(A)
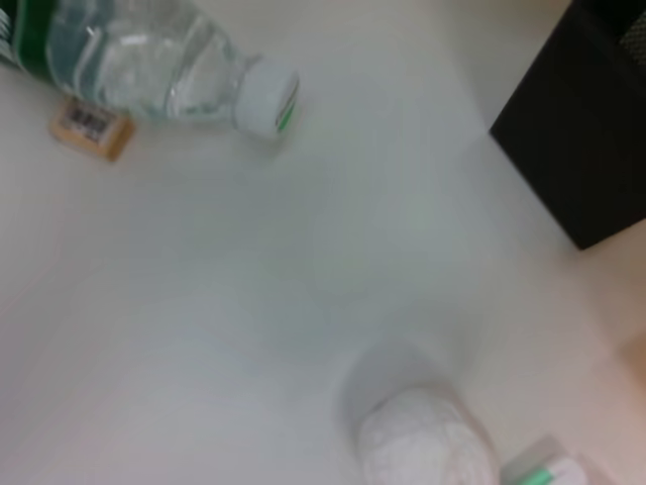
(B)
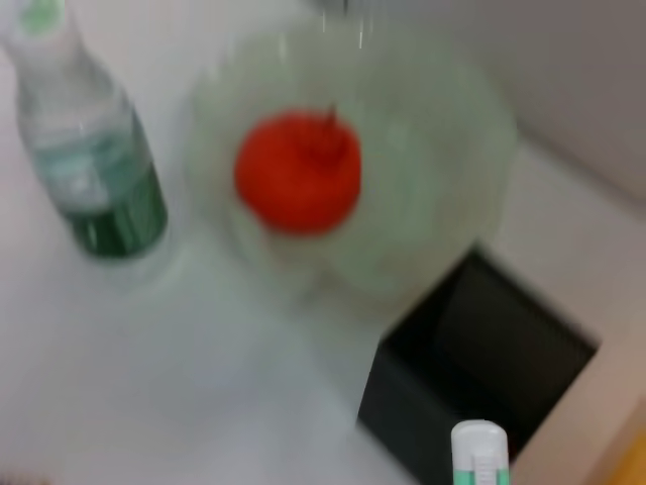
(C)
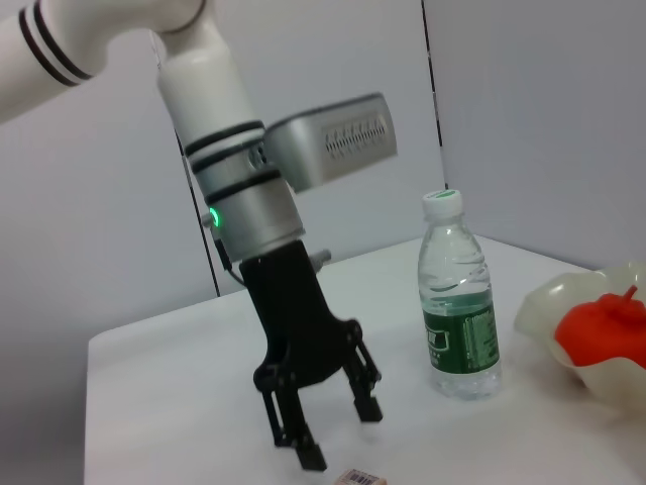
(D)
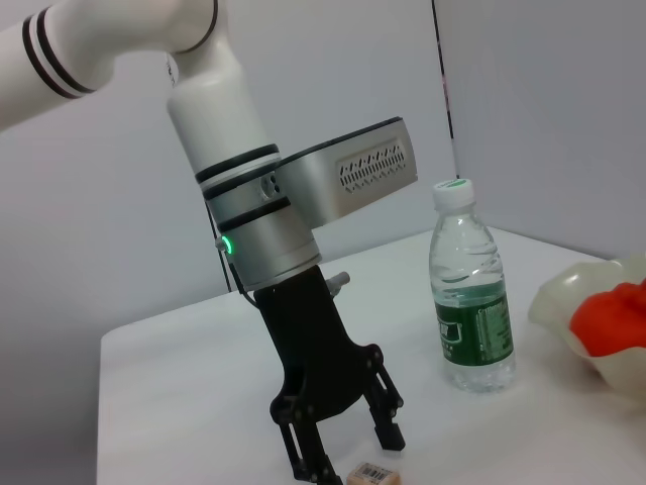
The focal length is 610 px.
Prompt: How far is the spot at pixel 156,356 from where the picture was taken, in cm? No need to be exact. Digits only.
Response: 75

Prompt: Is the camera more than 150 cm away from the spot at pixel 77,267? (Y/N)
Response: N.

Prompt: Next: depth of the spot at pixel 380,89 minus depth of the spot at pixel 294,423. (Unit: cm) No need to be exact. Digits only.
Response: 55

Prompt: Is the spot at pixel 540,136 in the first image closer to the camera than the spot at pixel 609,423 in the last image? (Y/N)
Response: Y.

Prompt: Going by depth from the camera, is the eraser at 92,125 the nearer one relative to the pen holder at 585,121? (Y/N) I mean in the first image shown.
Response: N.

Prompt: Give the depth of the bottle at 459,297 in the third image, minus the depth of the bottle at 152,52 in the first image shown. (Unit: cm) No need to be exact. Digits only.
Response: 24

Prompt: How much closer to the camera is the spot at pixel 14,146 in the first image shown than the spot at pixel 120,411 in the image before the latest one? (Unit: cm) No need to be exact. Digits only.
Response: 34

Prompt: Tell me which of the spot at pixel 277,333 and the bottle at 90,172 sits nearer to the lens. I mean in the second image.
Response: bottle at 90,172

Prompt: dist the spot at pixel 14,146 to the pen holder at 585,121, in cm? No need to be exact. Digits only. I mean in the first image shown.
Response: 25

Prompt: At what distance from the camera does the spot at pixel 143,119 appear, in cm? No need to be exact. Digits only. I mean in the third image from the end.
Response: 48

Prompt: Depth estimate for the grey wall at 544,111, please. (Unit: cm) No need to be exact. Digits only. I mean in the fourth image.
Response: 77

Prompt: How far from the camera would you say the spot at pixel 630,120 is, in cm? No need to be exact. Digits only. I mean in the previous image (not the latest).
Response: 64

